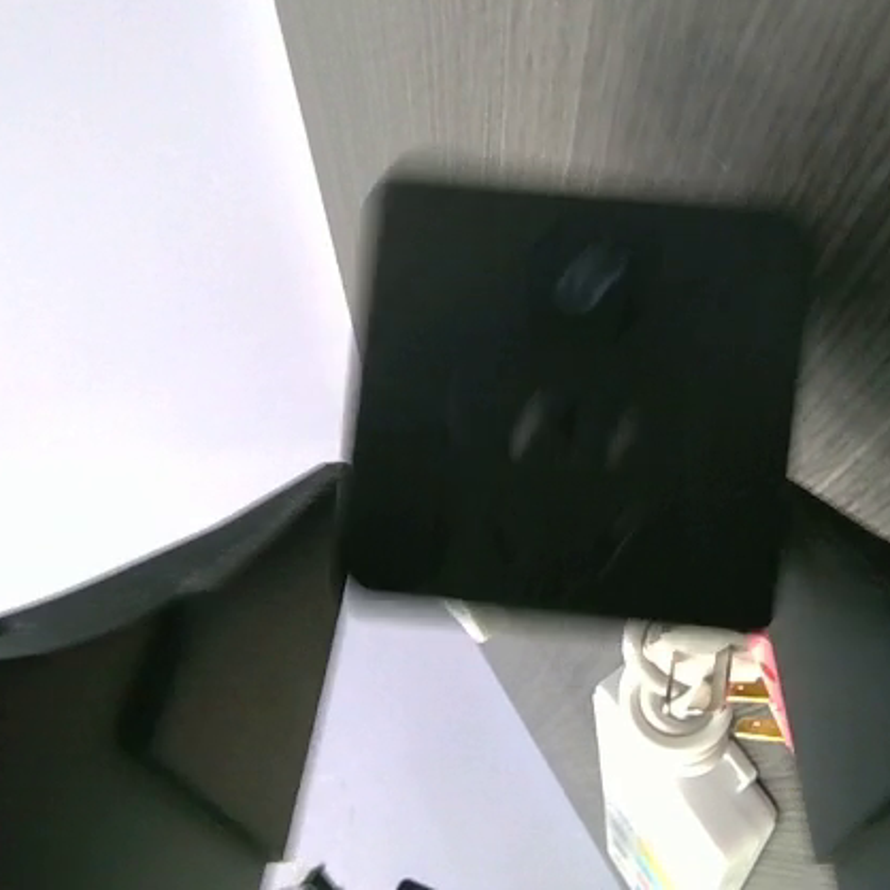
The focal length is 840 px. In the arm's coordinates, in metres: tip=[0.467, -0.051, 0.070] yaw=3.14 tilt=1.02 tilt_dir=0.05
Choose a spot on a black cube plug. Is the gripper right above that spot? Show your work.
Black cube plug: pixel (575, 411)
Spot straight below the gripper: (784, 358)
Error right in the picture ≈ 0.012 m, ignoring height (the point only appears left of the landing spot because of the viewpoint)
Error up in the picture ≈ 0.037 m, ignoring height (the point only appears below the landing spot because of the viewpoint)
Picture right, in the arm's axes = (cos(yaw), sin(yaw)) = (cos(3.14), sin(3.14)) = (-1.000, 0.002)
Picture up, in the arm's axes = (-sin(yaw), cos(yaw)) = (-0.002, -1.000)
Move = error right · picture right + error up · picture up = 0.012 · (-1.000, 0.002) + 0.037 · (-0.002, -1.000) = (-0.012, -0.037) m
Target = tip + move = (0.467, -0.051) + (-0.012, -0.037) = (0.455, -0.088) m
Length of the move = √((-0.012)² + (-0.037)²) = 0.039 m
Lined up (within 0.02 m)? 0.039 ≥ 0.02, so no
